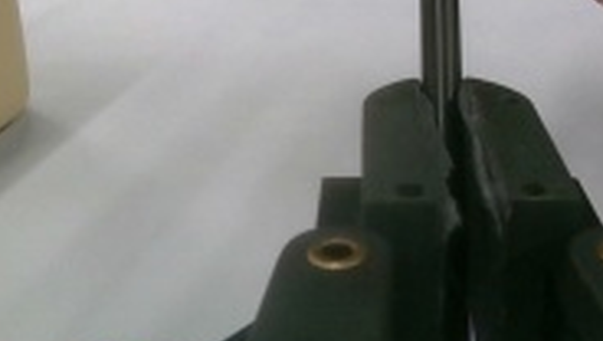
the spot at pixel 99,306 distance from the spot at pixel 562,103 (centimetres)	25.4
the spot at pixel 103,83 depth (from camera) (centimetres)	35.8
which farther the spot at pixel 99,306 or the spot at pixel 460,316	spot at pixel 99,306
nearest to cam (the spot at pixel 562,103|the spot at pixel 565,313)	spot at pixel 565,313
